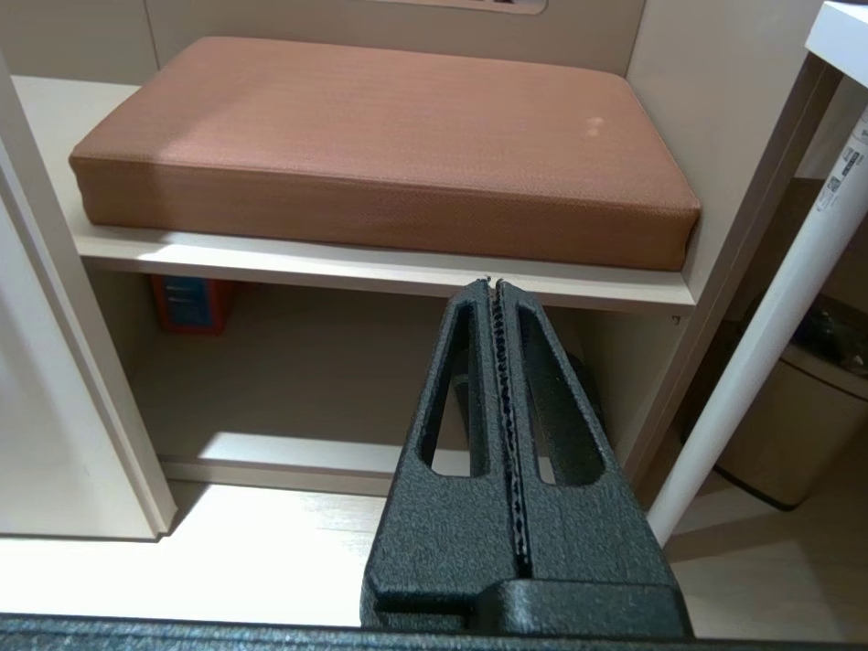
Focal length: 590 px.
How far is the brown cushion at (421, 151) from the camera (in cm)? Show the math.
Physical span ≈ 67.2 cm
Edges: (99, 125), (679, 172)
Span in pixels = √((679 - 99)² + (172 - 125)²) = 582 px
Distance from the camera = focal length · physical span / span in pixels = 590 · 67.2 / 582 = 68.1 cm
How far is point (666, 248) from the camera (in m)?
0.665
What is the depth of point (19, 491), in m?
0.759
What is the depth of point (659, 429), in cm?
77.7
